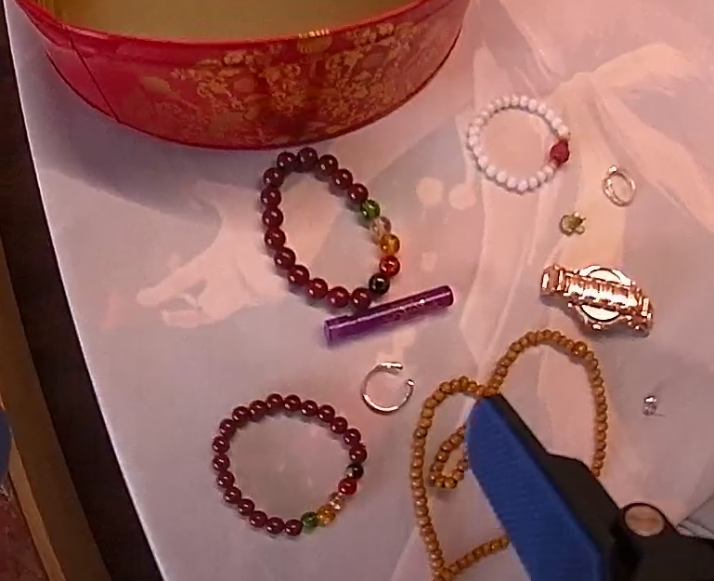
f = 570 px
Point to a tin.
<270, 84>
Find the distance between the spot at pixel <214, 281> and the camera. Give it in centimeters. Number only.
25.3
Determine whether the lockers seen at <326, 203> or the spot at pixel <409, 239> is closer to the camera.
not visible
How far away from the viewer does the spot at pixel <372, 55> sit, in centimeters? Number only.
21.8
